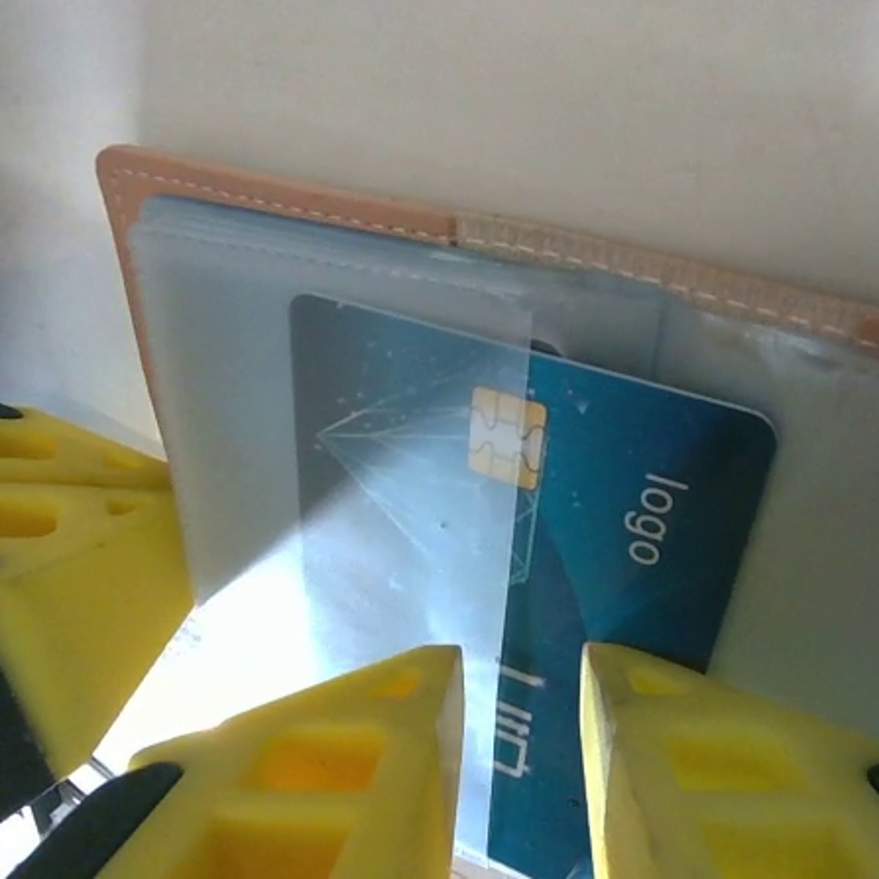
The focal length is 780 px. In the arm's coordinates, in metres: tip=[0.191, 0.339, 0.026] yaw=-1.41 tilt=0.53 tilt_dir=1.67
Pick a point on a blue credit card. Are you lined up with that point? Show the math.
Blue credit card: pixel (645, 506)
Where the gripper would land: (537, 666)
Offset right in the image ≈ 0.013 m
Offset up in the image ≈ 0.027 m
Image right, in the arm's axes = (cos(yaw), sin(yaw)) = (cos(-1.41), sin(-1.41)) = (0.160, -0.987)
Image up, in the arm's axes = (-sin(yaw), cos(yaw)) = (0.987, 0.160)
Move = offset right × image right + offset up × image up = 0.013 × (0.160, -0.987) + 0.027 × (0.987, 0.160) = (0.029, -0.009) m
Target = tip + move = (0.191, 0.339) + (0.029, -0.009) = (0.220, 0.330) m
Length of the move = √(0.029² + (-0.009)²) = 0.030 m
Lined up (within 0.02 m)? 0.030 ≥ 0.02, so no
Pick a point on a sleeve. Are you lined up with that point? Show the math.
Sleeve: pixel (382, 388)
Where the gripper would land: (537, 666)
Offset right in the image ≈ -0.020 m
Offset up in the image ≈ 0.035 m
Image right, in the arm's axes = (cos(yaw), sin(yaw)) = (cos(-1.41), sin(-1.41)) = (0.160, -0.987)
Image up, in the arm's axes = (-sin(yaw), cos(yaw)) = (0.987, 0.160)
Move = offset right × image right + offset up × image up = -0.020 × (0.160, -0.987) + 0.035 × (0.987, 0.160) = (0.031, 0.025) m
Target = tip + move = (0.191, 0.339) + (0.031, 0.025) = (0.222, 0.364) m
Length of the move = √(0.031² + 0.025²) = 0.040 m
Lined up (within 0.02 m)? 0.040 ≥ 0.02, so no
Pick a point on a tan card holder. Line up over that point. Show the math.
Tan card holder: pixel (284, 201)
Where the gripper would land: (537, 666)
Offset right in the image ≈ -0.040 m
Offset up in the image ≈ 0.053 m
Image right, in the arm's axes = (cos(yaw), sin(yaw)) = (cos(-1.41), sin(-1.41)) = (0.160, -0.987)
Image up, in the arm's axes = (-sin(yaw), cos(yaw)) = (0.987, 0.160)
Move = offset right × image right + offset up × image up = -0.040 × (0.160, -0.987) + 0.053 × (0.987, 0.160) = (0.046, 0.048) m
Target = tip + move = (0.191, 0.339) + (0.046, 0.048) = (0.237, 0.387) m
Length of the move = √(0.046² + 0.048²) = 0.066 m
Lined up to begin with (within 0.02 m)? 0.066 ≥ 0.02, so no
